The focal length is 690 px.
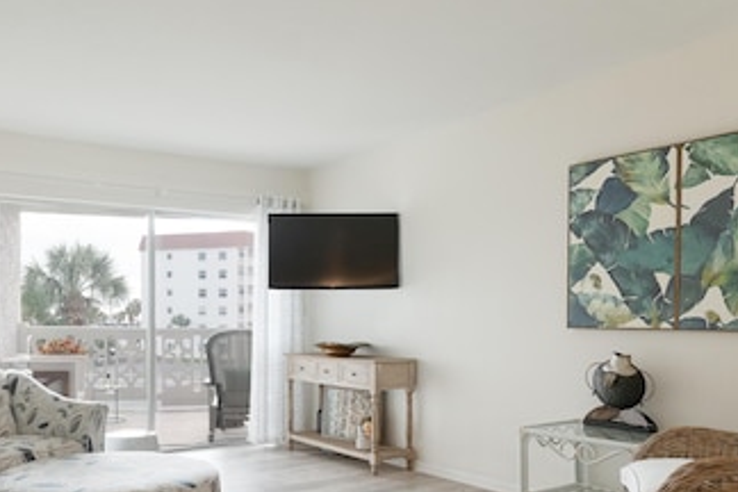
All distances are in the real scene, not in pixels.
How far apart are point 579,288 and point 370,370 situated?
1424mm

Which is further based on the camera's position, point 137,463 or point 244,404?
point 244,404

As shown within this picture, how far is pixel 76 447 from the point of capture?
114 inches

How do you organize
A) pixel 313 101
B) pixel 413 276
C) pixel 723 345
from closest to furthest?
pixel 723 345
pixel 313 101
pixel 413 276

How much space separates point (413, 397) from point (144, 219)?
7.73 ft

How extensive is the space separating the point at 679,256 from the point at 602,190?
52 centimetres

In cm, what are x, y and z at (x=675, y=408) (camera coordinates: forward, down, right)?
(335, 77, 140)

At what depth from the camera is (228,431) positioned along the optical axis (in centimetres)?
540

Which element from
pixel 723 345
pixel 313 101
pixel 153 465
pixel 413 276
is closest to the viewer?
pixel 153 465

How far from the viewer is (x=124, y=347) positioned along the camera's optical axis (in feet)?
16.3

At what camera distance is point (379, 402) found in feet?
15.9

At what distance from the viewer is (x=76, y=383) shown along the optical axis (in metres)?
4.61

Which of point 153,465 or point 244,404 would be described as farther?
point 244,404

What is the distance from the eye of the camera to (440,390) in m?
4.49

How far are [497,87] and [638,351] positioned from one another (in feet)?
5.08

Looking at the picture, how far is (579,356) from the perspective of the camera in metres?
3.73

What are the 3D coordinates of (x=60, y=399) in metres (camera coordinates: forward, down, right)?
(3.12, 0.73, -1.48)

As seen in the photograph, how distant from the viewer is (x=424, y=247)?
4.72 meters

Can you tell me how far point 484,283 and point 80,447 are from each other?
2.49 meters

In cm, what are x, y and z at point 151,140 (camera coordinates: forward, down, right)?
(472, -71, -150)

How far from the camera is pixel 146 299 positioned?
5035 mm

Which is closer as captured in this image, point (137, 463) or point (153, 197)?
point (137, 463)

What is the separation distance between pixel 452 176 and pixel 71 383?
294 centimetres
